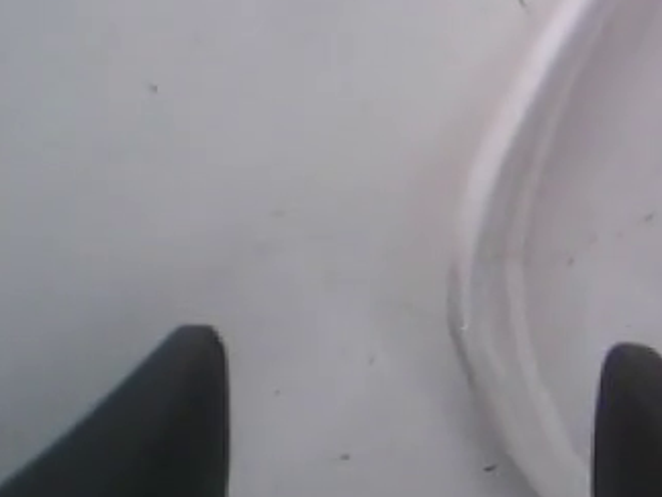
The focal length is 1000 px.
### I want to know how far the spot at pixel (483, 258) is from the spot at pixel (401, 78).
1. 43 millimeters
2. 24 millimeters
1

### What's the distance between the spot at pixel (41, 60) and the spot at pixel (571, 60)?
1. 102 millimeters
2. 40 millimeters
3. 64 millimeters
1

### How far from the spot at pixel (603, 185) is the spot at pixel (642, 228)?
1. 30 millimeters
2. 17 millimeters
2

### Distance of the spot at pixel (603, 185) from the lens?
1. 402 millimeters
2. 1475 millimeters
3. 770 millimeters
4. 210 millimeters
4

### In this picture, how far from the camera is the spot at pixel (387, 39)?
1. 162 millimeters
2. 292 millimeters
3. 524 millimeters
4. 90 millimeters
1

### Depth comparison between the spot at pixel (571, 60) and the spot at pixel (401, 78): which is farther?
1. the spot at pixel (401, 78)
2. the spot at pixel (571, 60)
2

